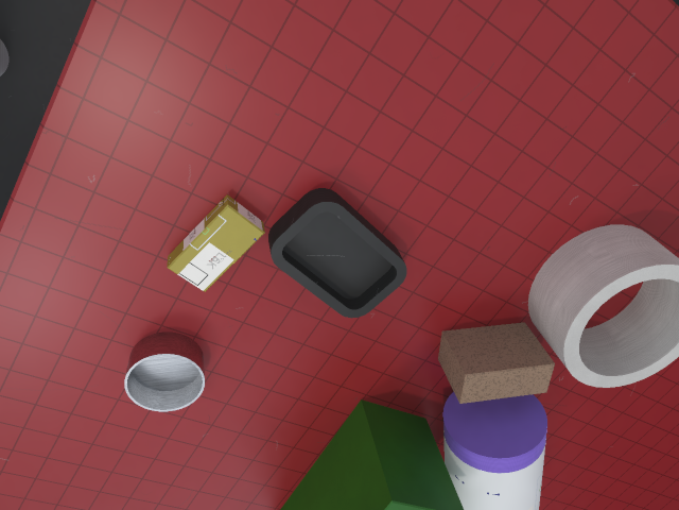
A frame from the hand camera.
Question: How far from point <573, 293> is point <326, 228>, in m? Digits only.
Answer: 0.155

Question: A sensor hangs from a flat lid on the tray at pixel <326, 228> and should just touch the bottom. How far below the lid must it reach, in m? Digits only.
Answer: 0.011

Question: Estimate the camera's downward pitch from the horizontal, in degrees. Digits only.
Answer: 56

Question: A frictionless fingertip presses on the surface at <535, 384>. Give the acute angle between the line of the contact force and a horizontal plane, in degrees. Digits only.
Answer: 90

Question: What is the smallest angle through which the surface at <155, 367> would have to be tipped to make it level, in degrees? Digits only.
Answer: 0

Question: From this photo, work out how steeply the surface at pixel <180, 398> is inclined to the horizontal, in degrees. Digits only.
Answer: 88

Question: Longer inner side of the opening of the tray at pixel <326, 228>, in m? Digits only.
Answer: 0.066

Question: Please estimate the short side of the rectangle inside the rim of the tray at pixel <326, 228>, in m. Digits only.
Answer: 0.038

